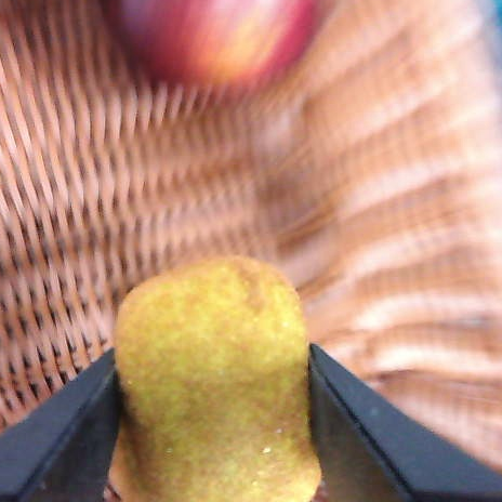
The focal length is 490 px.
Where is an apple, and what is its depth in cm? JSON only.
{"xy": [214, 27], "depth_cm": 13.3}
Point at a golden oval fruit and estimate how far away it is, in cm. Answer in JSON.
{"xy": [214, 377], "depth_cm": 10.9}
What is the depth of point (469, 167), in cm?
13.4
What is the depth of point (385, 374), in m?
0.18
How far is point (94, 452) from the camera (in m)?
0.10
